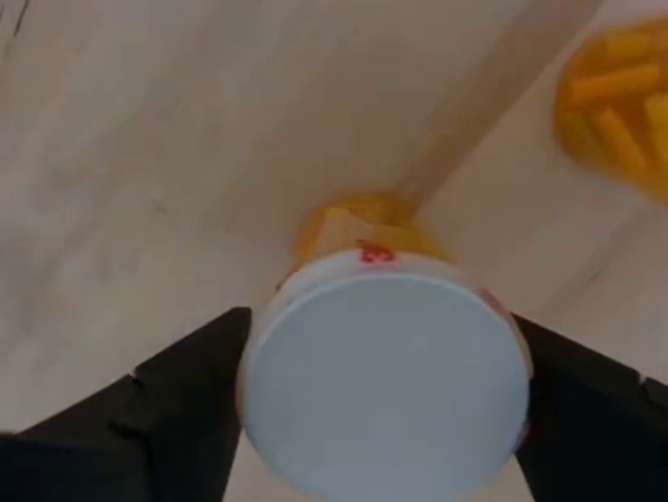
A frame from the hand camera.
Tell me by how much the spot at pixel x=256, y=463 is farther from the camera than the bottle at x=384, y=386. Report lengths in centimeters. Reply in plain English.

Estimated 9.4 centimetres.

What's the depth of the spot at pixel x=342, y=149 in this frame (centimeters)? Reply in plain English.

About 13.5 centimetres.

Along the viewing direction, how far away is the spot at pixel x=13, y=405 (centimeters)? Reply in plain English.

I'd estimate 16.7 centimetres.

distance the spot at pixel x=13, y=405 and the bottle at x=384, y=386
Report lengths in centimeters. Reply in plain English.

roughly 14.3 centimetres

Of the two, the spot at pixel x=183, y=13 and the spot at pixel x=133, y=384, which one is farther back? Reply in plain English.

The spot at pixel x=183, y=13 is the more distant one.

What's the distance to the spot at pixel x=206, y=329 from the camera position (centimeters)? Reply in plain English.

It's 9.1 centimetres away.

